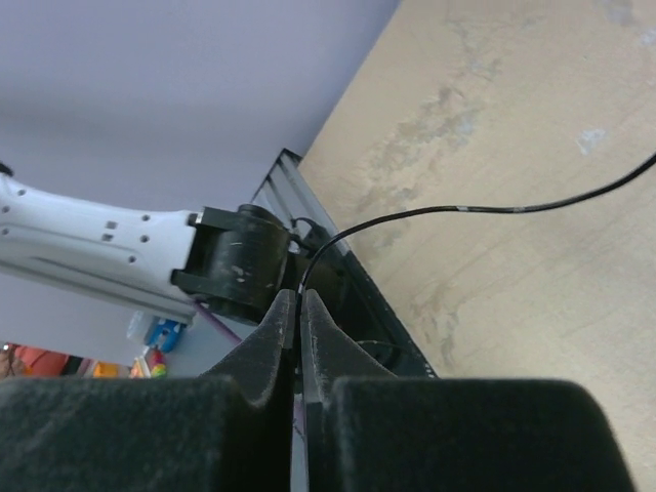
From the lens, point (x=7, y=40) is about 46.9 cm away.
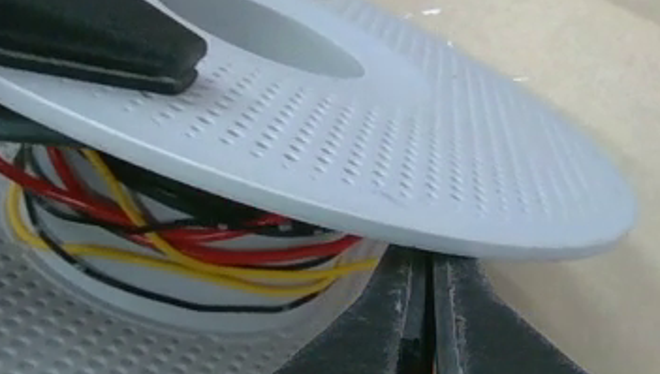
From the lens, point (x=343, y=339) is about 9.6 cm away.
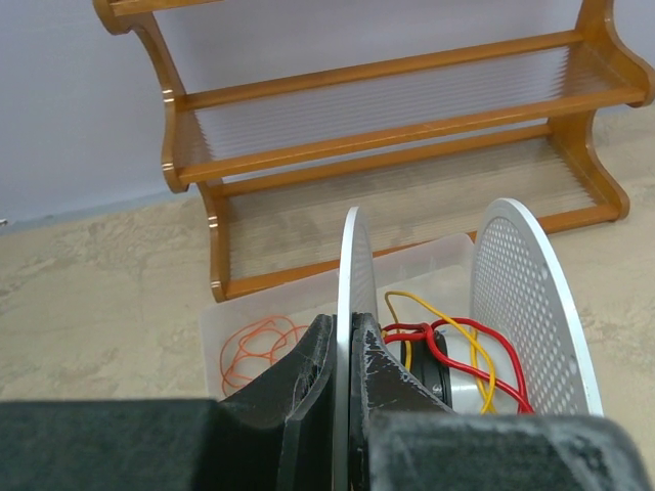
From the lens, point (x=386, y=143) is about 42.7 cm away.
